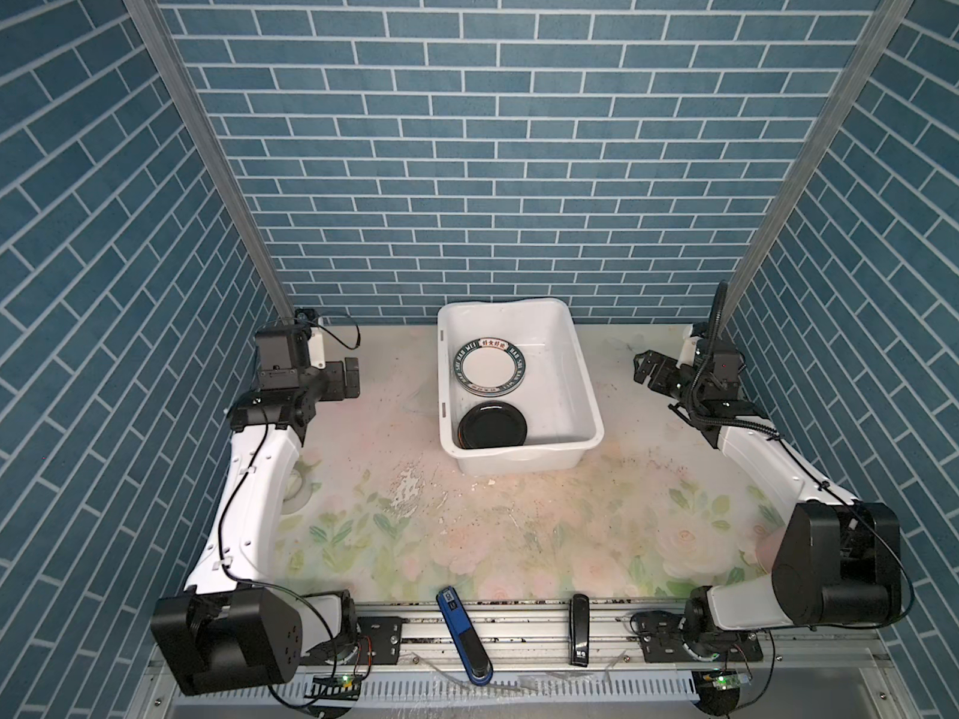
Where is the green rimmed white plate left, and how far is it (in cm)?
(486, 366), 111.7 cm
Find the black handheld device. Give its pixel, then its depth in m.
(579, 607), 0.750 m
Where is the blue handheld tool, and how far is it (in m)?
(477, 665), 0.680 m
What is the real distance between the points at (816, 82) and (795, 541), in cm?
83.6
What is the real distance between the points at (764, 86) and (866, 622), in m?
0.864
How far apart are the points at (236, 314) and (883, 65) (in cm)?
132.8
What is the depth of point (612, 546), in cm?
85.8
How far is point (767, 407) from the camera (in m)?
1.065
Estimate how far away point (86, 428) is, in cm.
61.3
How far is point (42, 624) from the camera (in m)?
0.553
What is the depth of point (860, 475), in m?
0.788
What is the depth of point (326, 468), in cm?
96.3
